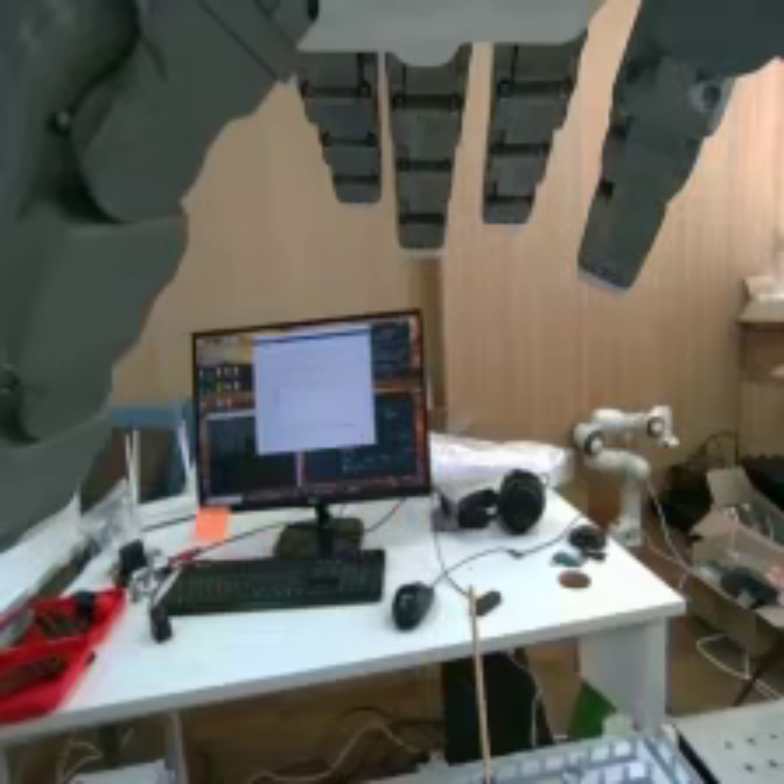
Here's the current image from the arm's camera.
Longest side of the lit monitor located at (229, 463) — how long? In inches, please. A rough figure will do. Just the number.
21
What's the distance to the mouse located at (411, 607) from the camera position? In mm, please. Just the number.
811
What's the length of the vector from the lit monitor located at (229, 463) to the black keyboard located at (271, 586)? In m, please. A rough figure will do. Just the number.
0.26
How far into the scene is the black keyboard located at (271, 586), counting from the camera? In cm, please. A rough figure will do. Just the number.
94
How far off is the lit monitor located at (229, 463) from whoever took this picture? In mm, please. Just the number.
1095
